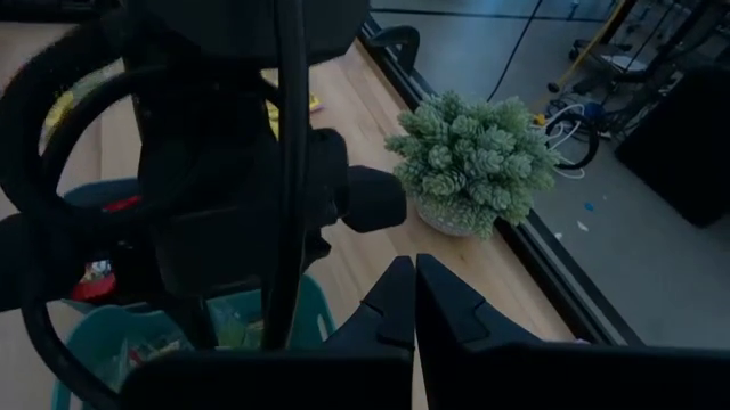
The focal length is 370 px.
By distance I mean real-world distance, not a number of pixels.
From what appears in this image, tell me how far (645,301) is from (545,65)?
207.5 centimetres

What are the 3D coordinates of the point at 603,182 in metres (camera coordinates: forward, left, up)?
(1.963, -1.255, 0.132)

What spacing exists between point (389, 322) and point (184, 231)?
8.1cm

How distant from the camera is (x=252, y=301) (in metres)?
0.28

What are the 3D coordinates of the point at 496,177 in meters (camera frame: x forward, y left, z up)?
(0.323, -0.112, 0.027)

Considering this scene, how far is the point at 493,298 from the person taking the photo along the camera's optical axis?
36.3cm

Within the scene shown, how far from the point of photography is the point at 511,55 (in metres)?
2.85

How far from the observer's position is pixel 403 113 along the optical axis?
36.4cm

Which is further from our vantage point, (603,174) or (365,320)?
(603,174)

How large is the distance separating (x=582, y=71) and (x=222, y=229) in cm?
348.4

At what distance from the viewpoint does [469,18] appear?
320.8 cm

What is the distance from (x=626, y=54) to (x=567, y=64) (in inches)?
22.65

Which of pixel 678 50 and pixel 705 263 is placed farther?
pixel 678 50

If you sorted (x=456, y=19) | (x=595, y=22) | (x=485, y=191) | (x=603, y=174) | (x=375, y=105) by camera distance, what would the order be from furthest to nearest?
(x=595, y=22) → (x=456, y=19) → (x=603, y=174) → (x=375, y=105) → (x=485, y=191)

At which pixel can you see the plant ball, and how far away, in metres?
(473, 160), 0.306 metres

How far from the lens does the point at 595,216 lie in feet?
5.80

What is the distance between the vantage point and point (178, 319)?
0.590ft

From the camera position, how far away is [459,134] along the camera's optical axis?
32.3 cm
